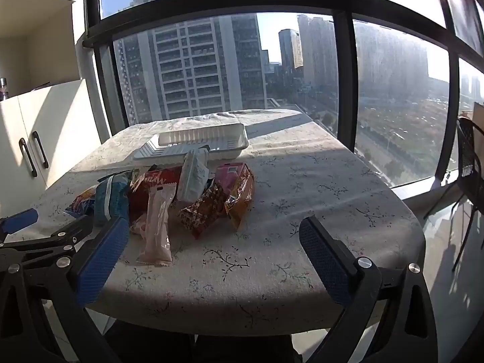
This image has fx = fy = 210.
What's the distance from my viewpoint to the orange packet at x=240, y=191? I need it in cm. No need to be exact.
29 centimetres.
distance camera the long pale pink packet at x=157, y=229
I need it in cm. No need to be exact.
24 centimetres.
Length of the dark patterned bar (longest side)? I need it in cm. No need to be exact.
7 centimetres.
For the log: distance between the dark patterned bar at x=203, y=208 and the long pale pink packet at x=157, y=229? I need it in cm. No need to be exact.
7 centimetres.
